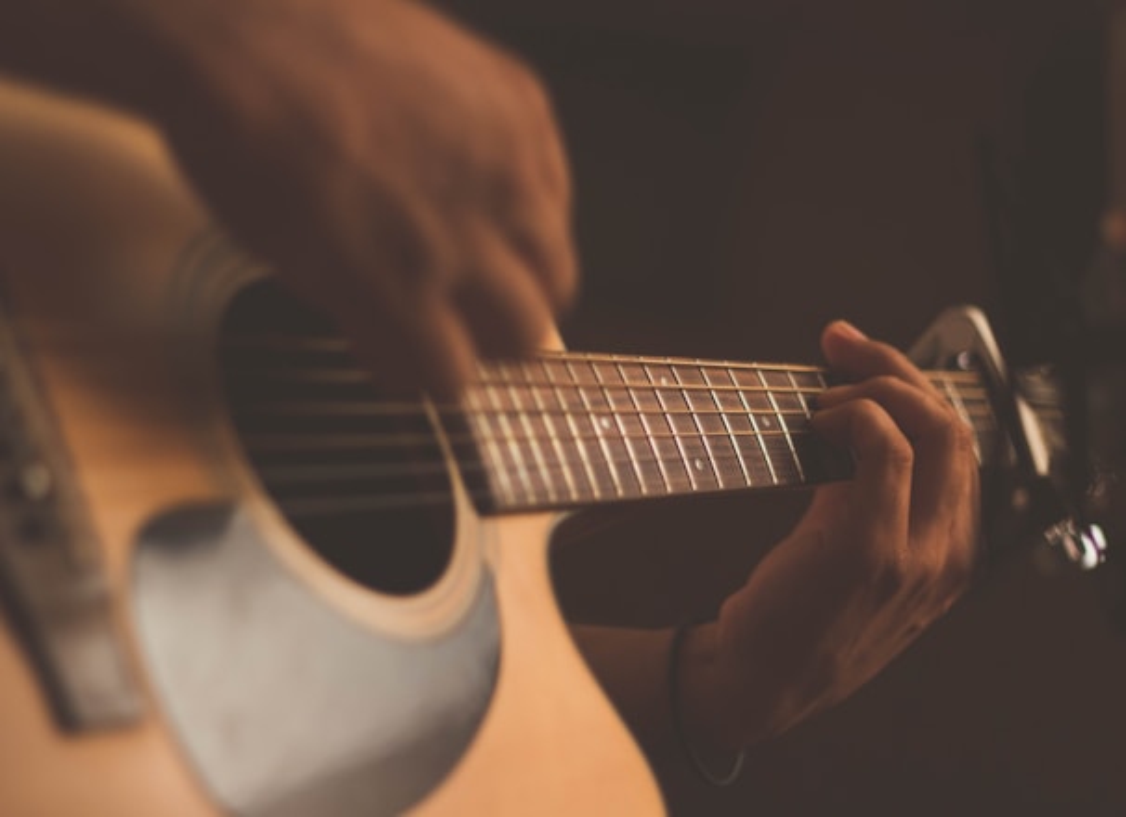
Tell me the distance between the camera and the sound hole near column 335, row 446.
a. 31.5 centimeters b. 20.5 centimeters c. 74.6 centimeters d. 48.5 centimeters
d.
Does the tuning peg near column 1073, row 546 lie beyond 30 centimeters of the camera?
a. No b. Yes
b.
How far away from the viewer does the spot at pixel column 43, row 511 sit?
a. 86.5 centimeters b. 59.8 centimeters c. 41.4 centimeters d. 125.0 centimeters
c.
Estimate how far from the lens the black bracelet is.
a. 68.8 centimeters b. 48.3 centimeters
a.
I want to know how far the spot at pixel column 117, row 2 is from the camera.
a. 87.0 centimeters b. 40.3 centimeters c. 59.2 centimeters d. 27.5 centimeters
b.
